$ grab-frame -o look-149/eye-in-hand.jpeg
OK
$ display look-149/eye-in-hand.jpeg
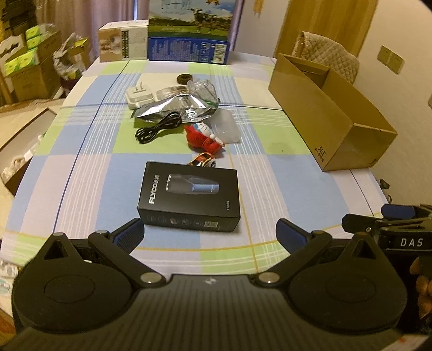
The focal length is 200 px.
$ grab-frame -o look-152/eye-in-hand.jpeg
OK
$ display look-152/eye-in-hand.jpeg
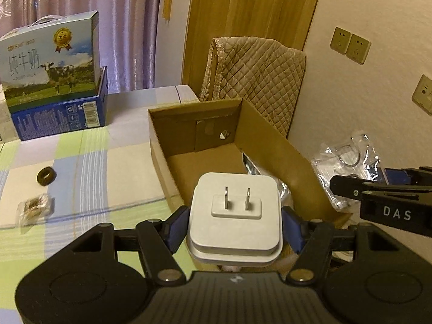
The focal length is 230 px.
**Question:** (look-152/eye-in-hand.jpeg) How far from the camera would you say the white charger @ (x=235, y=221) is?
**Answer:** Looking through the camera, the white charger @ (x=235, y=221) is about 12.5 cm away.

